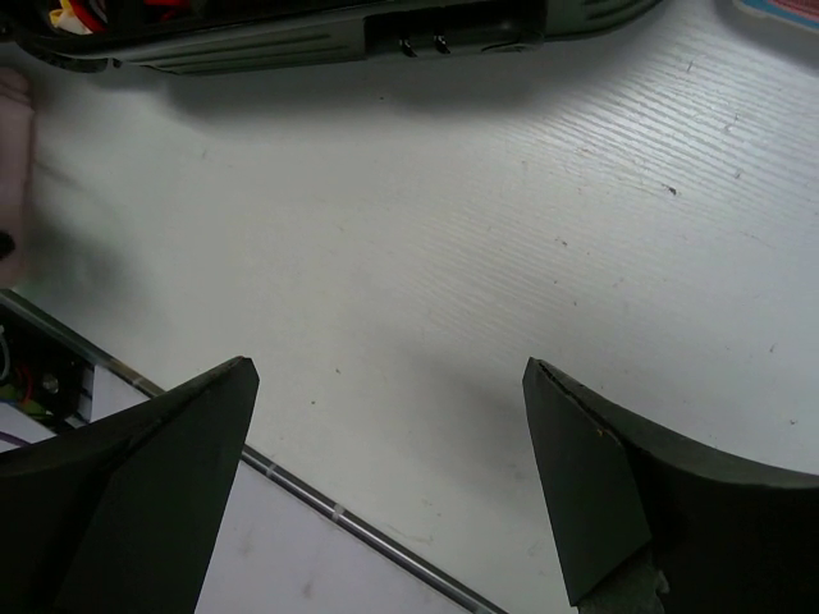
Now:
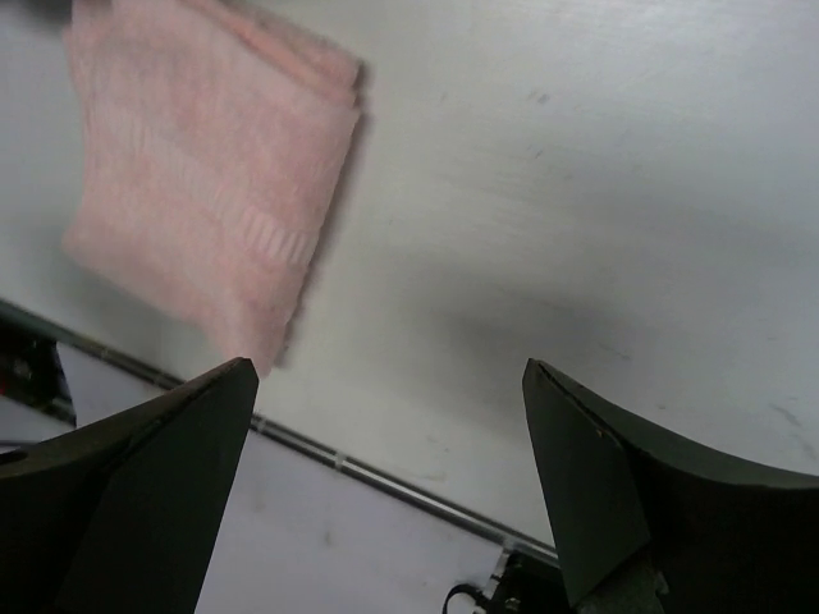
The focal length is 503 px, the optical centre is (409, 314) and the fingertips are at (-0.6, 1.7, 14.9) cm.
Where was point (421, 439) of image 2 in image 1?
[416, 501]
